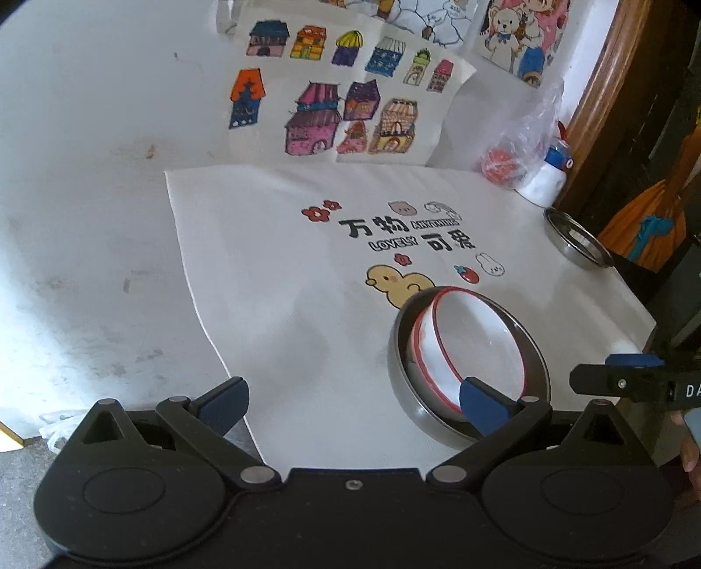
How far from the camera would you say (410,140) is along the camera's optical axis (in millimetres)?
501

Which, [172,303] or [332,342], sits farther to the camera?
[172,303]

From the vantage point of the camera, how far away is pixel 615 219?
79.2 cm

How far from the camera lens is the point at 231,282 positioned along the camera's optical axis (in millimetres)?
258

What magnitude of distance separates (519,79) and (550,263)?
1.294ft

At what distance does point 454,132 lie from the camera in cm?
53.7

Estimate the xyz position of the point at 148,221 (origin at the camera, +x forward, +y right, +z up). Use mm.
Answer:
(376, -281, 110)

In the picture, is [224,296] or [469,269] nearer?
[224,296]

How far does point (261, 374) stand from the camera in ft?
0.685

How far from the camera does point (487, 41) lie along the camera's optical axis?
0.394 meters

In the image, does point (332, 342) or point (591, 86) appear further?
point (591, 86)

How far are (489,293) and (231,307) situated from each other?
26.7 cm

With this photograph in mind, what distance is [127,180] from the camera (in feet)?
1.041

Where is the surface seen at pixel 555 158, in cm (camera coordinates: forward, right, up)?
(54.1, 42.1, 29.8)

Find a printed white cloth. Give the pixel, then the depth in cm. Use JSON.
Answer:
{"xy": [263, 263], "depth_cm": 28.2}

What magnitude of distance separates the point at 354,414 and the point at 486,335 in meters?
0.112

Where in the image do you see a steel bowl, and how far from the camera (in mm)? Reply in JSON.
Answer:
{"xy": [403, 377], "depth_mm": 181}

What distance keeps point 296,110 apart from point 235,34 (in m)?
0.139

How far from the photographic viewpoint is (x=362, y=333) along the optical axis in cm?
26.0
